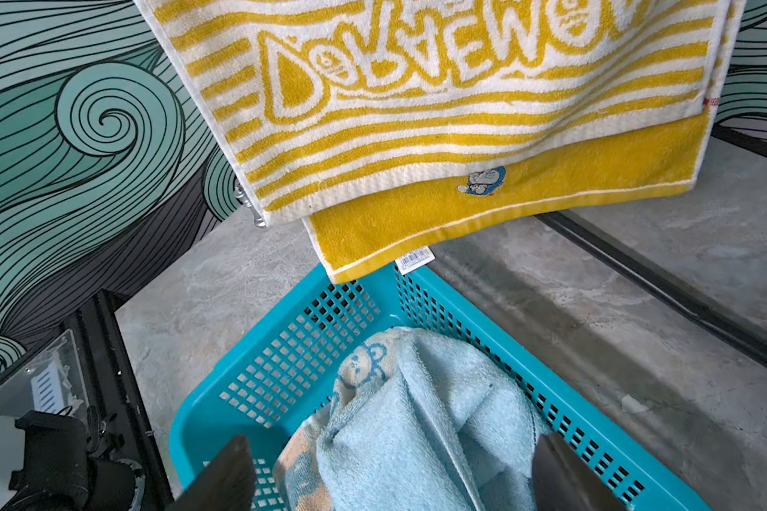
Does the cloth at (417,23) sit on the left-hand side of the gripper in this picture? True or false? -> false
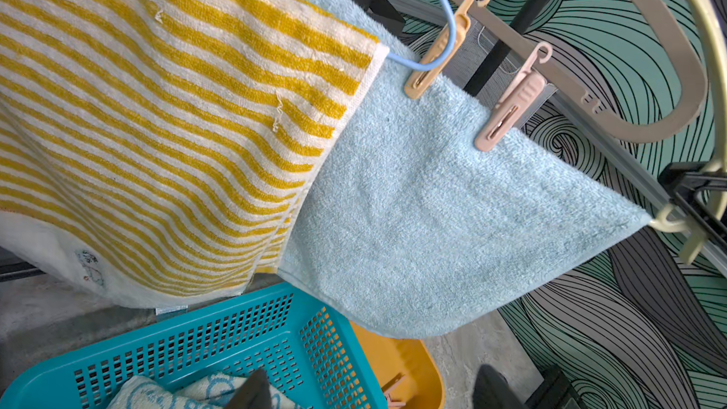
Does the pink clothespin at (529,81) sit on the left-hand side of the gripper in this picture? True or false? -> false
